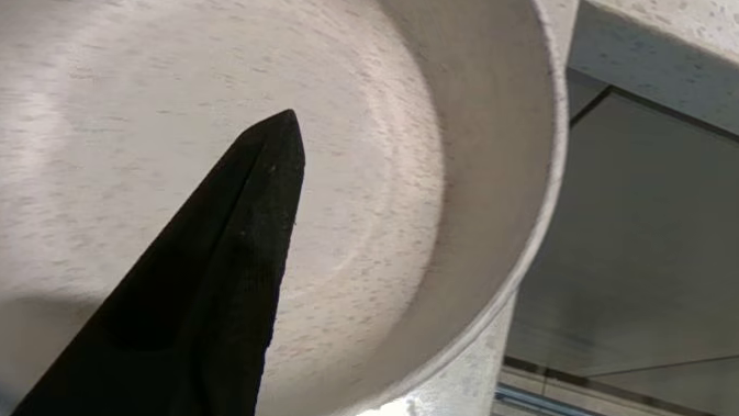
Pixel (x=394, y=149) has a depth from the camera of eighteen centimetres.
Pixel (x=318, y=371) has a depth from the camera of sixteen centimetres.
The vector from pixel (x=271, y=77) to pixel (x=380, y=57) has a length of three centimetres.
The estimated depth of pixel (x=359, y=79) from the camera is eighteen centimetres.
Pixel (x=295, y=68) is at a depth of eighteen centimetres.
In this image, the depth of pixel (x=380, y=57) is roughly nineteen centimetres.
